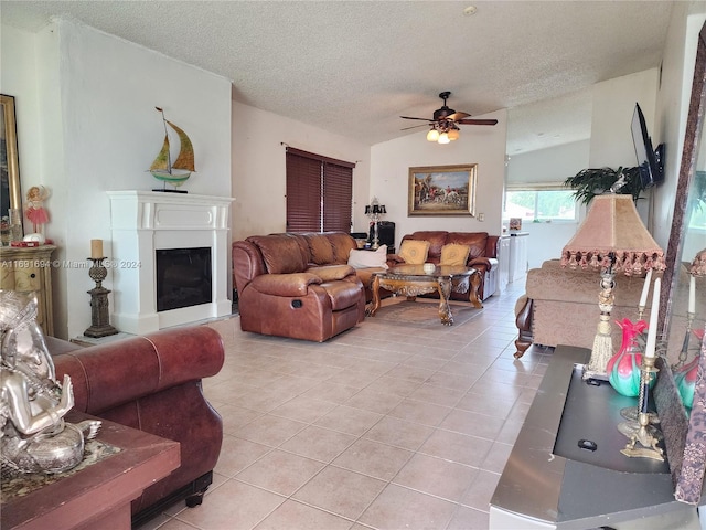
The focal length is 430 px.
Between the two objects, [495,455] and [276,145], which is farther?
[276,145]

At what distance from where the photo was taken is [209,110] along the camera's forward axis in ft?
14.2

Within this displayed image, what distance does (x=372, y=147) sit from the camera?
8.08m

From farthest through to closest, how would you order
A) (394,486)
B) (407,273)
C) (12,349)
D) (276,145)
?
(276,145)
(407,273)
(394,486)
(12,349)

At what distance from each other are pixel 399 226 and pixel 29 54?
5852 millimetres

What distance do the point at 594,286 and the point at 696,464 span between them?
257 centimetres

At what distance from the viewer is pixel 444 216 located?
7.59 m

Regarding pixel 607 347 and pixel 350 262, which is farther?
pixel 350 262

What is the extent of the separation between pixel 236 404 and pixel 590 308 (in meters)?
2.62

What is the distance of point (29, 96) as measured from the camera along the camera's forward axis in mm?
3359

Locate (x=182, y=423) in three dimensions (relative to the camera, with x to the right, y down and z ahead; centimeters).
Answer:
(-62, 57, 155)

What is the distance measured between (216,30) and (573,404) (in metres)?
3.68

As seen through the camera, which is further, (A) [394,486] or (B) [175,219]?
(B) [175,219]

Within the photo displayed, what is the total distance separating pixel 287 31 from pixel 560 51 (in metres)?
3.14

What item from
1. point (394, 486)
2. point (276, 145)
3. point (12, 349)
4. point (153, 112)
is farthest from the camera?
point (276, 145)

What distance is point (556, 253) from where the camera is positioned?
33.6ft

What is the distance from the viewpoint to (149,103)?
3.78 meters

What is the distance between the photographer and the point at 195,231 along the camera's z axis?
4059 millimetres

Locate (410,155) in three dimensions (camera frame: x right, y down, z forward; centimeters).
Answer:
(105, -199, 776)

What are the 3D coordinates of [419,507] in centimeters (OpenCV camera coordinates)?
(25, 92, 163)

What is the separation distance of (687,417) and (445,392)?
6.13 feet

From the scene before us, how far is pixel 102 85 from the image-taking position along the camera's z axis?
3416 millimetres

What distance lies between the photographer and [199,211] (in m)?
4.06
